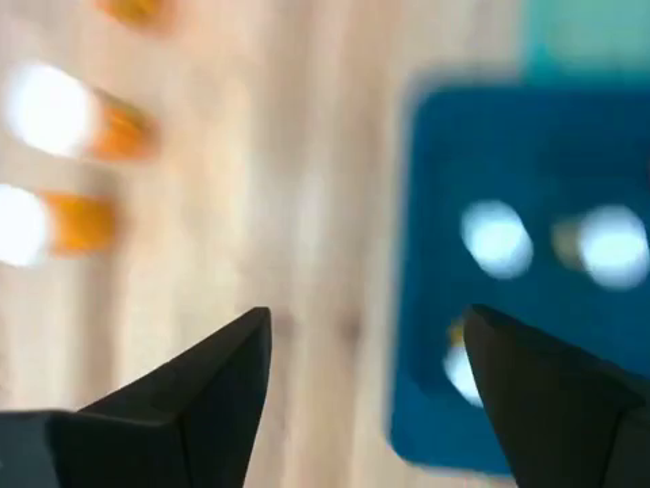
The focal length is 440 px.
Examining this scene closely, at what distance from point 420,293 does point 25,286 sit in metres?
0.286

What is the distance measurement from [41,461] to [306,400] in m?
0.266

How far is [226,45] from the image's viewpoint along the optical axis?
0.277m

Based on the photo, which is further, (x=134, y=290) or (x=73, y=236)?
(x=134, y=290)

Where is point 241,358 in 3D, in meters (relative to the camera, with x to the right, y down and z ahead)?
(-0.015, 0.021, 0.081)

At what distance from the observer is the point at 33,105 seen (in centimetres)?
23.2

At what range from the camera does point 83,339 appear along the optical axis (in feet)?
1.038

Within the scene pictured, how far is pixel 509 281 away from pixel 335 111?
145mm

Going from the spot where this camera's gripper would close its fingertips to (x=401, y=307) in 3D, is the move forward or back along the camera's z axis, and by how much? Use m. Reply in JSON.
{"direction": "forward", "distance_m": 0.144}

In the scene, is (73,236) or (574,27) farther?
(73,236)

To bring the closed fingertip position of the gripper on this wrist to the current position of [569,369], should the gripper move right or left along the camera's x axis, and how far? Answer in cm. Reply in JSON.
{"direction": "right", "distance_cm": 2.9}

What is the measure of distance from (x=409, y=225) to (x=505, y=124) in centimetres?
7.9

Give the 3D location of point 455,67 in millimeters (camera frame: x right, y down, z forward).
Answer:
(75, -102, 252)

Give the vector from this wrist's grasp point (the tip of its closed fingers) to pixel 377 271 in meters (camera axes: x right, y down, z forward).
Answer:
(0.022, -0.003, 0.162)

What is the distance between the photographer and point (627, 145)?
237mm

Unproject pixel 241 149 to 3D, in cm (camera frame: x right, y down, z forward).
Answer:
(-5.3, -6.0, 28.1)

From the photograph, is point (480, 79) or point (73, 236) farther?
point (73, 236)

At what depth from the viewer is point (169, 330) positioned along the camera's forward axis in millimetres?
302

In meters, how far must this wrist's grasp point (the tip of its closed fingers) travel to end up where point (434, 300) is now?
0.166

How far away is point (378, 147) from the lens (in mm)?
264

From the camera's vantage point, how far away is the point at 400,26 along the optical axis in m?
0.256

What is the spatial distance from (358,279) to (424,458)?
0.107 m

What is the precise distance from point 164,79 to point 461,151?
0.194 metres

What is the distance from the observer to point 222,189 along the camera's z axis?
0.936 ft

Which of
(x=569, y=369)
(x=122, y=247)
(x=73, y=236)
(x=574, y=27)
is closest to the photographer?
(x=569, y=369)

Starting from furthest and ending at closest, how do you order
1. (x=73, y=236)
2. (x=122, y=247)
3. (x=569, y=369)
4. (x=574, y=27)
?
1. (x=122, y=247)
2. (x=73, y=236)
3. (x=574, y=27)
4. (x=569, y=369)

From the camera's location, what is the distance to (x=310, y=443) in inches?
11.42
